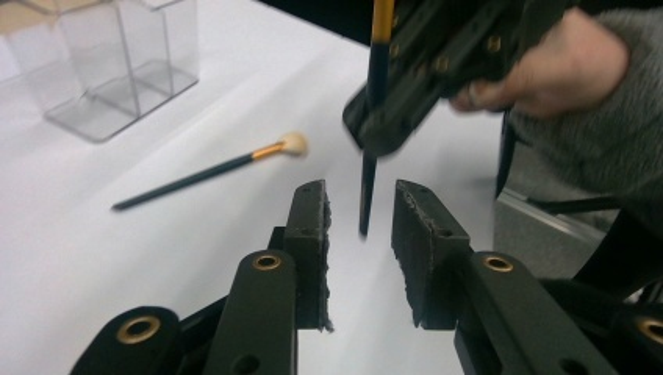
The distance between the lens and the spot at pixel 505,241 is 121.1 centimeters.
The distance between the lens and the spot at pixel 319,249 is 7.6 centimeters.
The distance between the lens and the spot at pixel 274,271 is 6.8 centimeters.
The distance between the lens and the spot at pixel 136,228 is 23.1 centimeters.
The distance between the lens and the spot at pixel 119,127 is 28.3 centimeters.
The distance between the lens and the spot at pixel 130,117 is 28.6 centimeters.
